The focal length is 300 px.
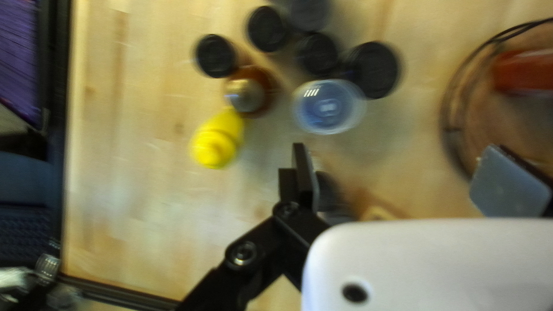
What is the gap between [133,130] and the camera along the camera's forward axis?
447mm

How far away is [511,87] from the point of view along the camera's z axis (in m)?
0.35

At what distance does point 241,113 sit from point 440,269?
0.23 metres

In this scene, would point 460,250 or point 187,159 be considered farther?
point 187,159

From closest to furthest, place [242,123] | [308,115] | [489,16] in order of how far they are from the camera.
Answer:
[308,115]
[242,123]
[489,16]

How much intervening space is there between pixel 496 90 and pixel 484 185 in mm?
305

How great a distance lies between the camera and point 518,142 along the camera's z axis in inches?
15.57

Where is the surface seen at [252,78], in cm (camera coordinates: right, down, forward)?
(-1.7, -6.8, 28.5)

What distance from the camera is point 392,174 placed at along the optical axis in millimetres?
442

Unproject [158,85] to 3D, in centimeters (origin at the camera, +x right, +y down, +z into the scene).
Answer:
(-15.8, -9.3, 42.8)

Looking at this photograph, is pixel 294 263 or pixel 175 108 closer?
pixel 294 263

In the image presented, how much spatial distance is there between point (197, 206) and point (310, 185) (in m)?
0.38

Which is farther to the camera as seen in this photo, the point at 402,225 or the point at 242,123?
the point at 242,123

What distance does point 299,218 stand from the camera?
110 millimetres

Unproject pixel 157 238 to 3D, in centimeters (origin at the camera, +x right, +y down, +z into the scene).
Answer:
(-18.4, 14.3, 49.1)

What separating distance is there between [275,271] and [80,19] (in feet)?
1.50

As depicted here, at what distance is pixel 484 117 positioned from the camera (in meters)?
0.39

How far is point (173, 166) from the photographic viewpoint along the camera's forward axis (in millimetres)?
458

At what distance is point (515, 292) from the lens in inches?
2.55

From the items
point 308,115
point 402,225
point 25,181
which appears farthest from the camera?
point 25,181

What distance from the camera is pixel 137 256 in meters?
0.50

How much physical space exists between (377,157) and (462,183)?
13.0 cm

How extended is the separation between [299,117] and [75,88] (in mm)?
343
